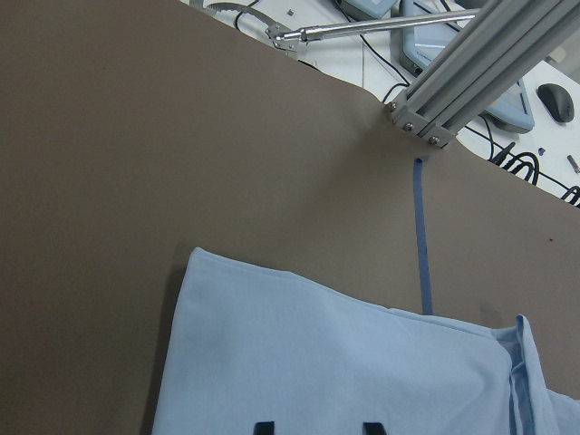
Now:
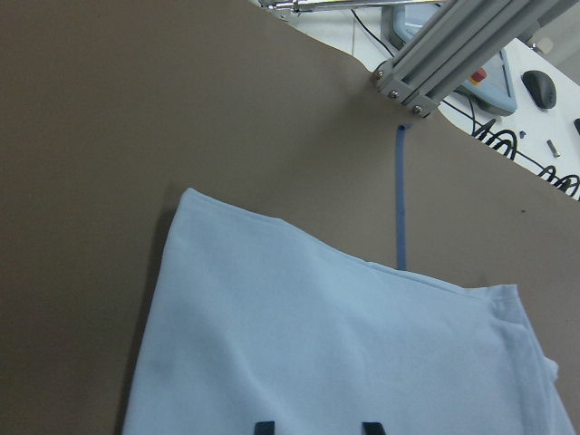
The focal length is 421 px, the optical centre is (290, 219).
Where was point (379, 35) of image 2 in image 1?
[388, 58]
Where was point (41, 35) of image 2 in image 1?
[46, 92]
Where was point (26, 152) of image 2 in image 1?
[31, 218]
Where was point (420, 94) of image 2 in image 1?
[437, 125]
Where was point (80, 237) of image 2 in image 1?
[87, 307]
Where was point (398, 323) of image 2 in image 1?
[425, 376]
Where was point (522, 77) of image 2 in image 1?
[537, 91]
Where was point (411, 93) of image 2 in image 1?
[427, 125]
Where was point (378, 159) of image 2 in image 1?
[395, 196]
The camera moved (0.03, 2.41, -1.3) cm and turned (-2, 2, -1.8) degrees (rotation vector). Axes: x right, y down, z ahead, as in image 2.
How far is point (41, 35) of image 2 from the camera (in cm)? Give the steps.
In image 1: (46, 92)
Lens distortion: small
With the camera's turn undone = (46, 92) rotated by (2, -2, 1.8) degrees = (27, 65)
Disparity in y = 65 - 35 = 30 px
Pixels from centre = 65 - 219 = -154 px
Depth = (focal length * move down - pixels from centre * move ahead) / disparity = (421 * 2.41 - (-154) * (-1.3)) / 30 = (1014.61 - 200.2) / 30 = 814.41 / 30 = 27.1 cm
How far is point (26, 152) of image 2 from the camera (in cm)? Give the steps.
In image 1: (31, 218)
Lens distortion: small
With the camera's turn undone = (31, 218) rotated by (2, -2, 1.8) degrees = (10, 195)
Disparity in y = 195 - 152 = 43 px
Pixels from centre = 195 - 219 = -24 px
Depth = (focal length * move down - pixels from centre * move ahead) / disparity = (421 * 2.41 - (-24) * (-1.3)) / 43 = (1014.61 - 31.2) / 43 = 983.41 / 43 = 22.9 cm
